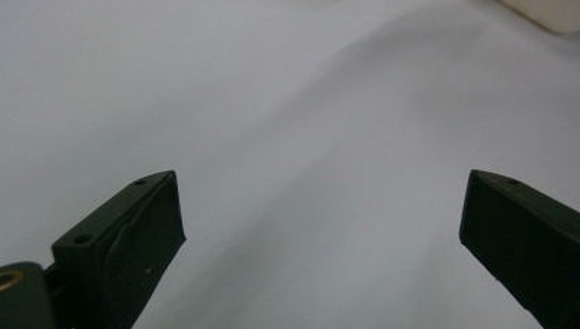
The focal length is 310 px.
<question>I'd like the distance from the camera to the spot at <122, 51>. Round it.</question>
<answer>8in</answer>
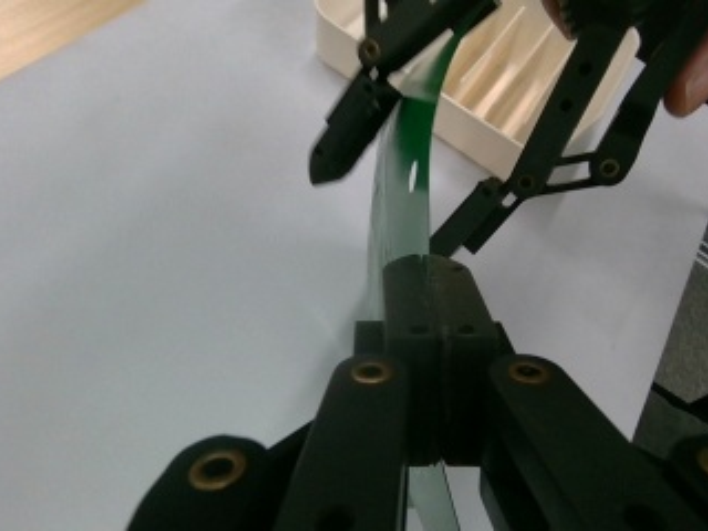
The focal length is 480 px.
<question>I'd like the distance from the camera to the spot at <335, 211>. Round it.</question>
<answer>14in</answer>
